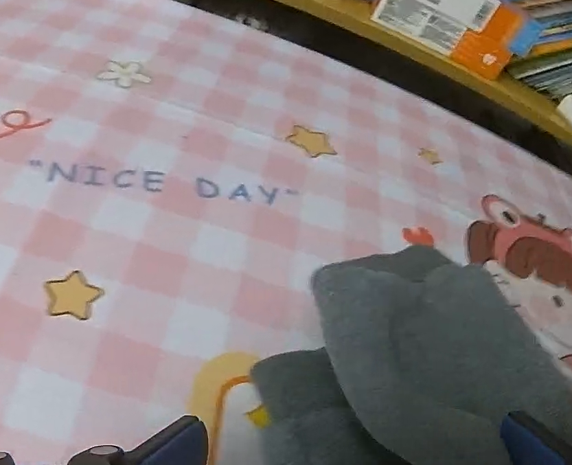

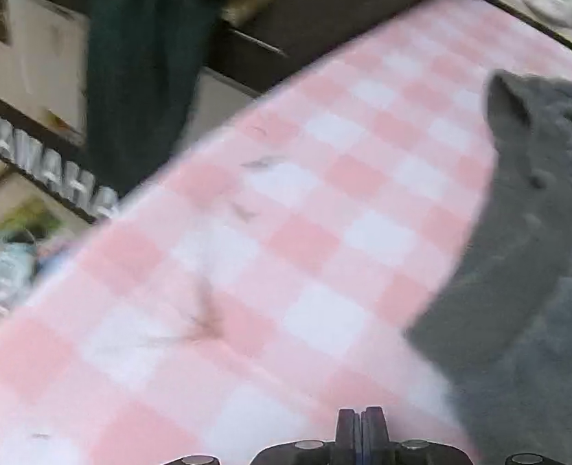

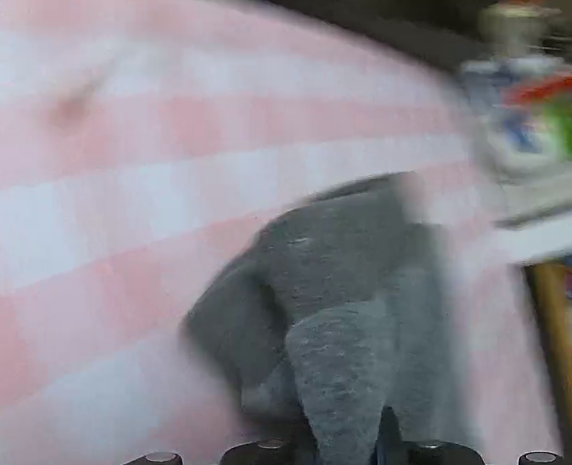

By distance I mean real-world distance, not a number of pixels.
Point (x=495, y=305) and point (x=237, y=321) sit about 0.361 m from each other.
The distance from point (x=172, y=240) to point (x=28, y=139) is 0.060 m.
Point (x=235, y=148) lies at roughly 0.214 m from the camera.
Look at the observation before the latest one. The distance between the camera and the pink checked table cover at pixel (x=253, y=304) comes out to 0.186 m.
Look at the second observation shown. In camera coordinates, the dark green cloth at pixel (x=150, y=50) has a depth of 0.320 m.
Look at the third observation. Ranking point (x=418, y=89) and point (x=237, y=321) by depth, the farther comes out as point (x=418, y=89).
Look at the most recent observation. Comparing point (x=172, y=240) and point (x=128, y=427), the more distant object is point (x=172, y=240).
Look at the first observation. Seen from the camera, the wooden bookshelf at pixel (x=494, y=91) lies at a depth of 0.487 m.
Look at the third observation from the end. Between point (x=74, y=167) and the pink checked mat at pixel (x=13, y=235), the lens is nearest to the pink checked mat at pixel (x=13, y=235).
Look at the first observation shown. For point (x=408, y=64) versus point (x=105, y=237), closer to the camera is point (x=105, y=237).
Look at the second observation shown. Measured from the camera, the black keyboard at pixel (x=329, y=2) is 0.327 m away.
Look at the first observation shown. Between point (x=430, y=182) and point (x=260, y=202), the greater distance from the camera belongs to point (x=430, y=182).
